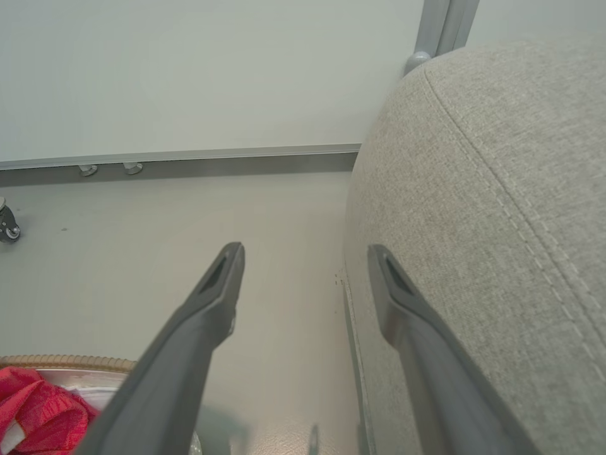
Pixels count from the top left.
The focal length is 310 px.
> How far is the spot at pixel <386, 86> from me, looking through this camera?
roughly 20.8 in
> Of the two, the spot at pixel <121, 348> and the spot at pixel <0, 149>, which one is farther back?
the spot at pixel <0, 149>
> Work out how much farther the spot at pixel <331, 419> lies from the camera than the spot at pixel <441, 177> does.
roughly 7.4 in
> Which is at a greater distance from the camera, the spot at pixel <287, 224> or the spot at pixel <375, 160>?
the spot at pixel <287, 224>
